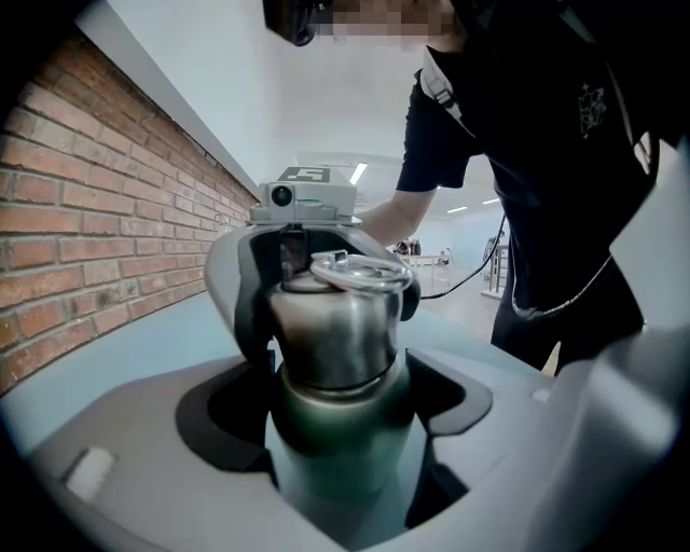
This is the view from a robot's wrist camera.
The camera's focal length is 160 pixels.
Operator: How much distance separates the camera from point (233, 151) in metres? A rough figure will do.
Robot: 0.6 meters
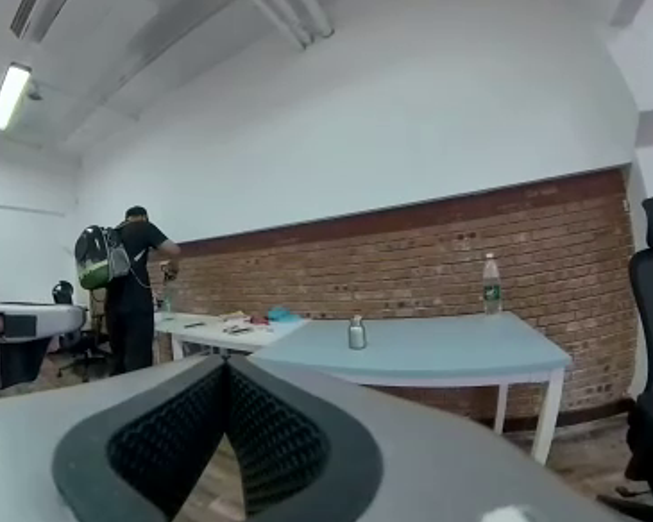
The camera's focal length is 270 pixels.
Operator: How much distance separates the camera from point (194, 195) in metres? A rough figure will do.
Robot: 2.0 meters
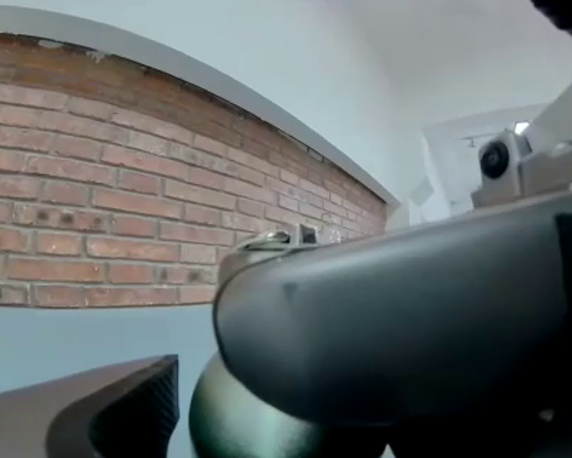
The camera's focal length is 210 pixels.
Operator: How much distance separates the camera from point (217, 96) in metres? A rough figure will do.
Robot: 0.7 meters
